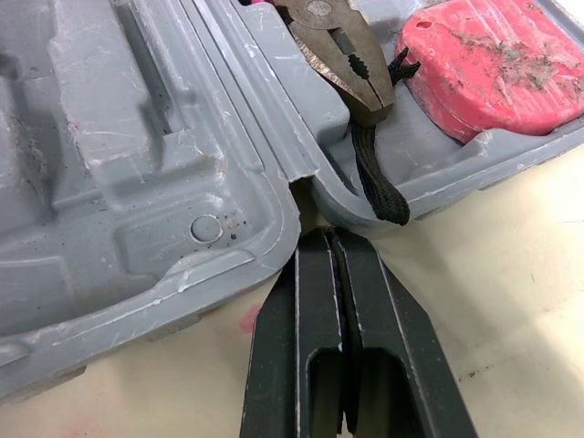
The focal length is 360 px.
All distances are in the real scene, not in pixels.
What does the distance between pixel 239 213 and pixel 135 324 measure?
1.51 inches

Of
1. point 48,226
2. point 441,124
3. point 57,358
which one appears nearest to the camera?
point 57,358

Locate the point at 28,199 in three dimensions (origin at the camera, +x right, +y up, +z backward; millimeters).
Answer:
(-62, 5, -84)

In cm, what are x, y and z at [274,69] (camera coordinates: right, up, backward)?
(-0.4, 4.1, -9.7)

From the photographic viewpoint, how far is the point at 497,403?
0.09 m

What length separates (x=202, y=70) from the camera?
98 mm

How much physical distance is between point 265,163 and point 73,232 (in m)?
0.05

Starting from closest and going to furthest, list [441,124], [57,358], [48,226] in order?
[57,358]
[48,226]
[441,124]

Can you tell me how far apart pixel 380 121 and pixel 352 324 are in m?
0.07

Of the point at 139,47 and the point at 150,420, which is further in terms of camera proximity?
the point at 139,47

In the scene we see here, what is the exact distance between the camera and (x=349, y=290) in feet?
0.21

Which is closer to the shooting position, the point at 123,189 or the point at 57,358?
the point at 57,358

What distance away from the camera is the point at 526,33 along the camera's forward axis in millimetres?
109

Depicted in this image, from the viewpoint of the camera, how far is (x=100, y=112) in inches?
3.48

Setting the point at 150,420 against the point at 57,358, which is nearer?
the point at 57,358

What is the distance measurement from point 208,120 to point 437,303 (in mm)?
82

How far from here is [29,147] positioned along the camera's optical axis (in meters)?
0.09

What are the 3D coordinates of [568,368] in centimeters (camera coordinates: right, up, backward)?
(7.8, -4.1, -9.8)

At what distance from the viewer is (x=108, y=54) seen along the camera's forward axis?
3.82 inches

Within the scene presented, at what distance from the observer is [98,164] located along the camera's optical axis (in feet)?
0.27

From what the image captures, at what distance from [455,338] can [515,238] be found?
0.132ft

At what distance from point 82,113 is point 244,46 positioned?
46 millimetres

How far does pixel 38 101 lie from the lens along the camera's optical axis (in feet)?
0.33
